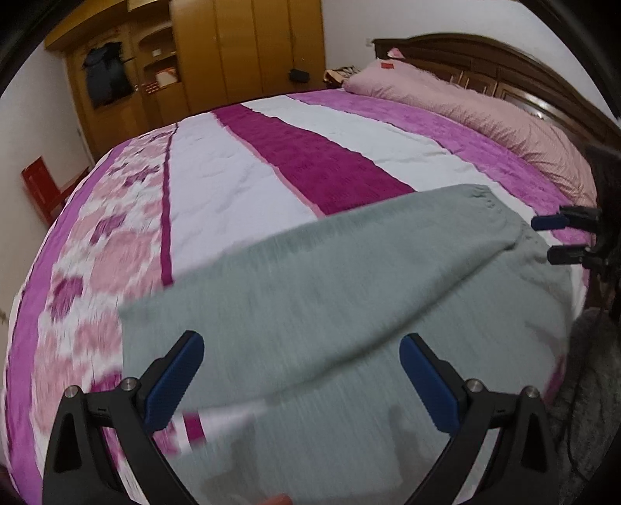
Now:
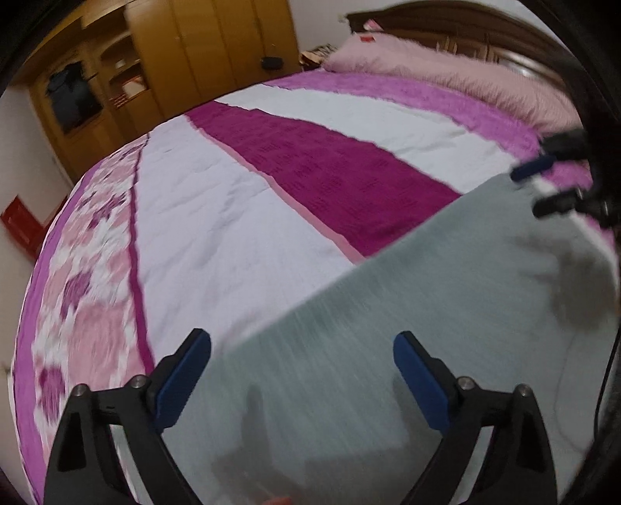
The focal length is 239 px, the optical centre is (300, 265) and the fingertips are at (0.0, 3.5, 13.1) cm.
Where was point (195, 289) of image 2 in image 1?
[211, 224]
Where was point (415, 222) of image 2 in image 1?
[371, 204]
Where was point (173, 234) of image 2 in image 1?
[199, 193]
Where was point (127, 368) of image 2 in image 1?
[147, 270]
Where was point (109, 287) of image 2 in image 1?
[142, 222]
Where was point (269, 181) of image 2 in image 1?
[275, 170]
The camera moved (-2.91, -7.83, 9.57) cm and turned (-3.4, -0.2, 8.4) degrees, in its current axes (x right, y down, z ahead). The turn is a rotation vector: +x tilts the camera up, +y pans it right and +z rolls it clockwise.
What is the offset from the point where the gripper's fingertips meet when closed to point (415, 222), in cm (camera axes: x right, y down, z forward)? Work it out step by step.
Same point in image 1: (371, 204)
Lens distortion: too large to triangulate
Depth ≈ 22.8 cm
Right of the camera ≈ 12.2 cm
Down from the camera ≈ -4.6 cm
From the fingertips = (right, down, depth) - fingertips = (12.2, -4.6, 22.8) - (0.0, 3.5, 13.1) = (12.2, -8.1, 9.7) cm
Between the fingers? no
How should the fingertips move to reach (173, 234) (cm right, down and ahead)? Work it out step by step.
Same point in image 1: (199, 193)
Lens distortion: too large to triangulate
Depth ≈ 26.9 cm
Right of the camera ≈ -15.9 cm
Down from the camera ≈ -4.0 cm
From the fingertips = (right, down, depth) - fingertips = (-15.9, -4.0, 26.9) - (0.0, 3.5, 13.1) = (-15.9, -7.5, 13.8) cm
Between the fingers? no
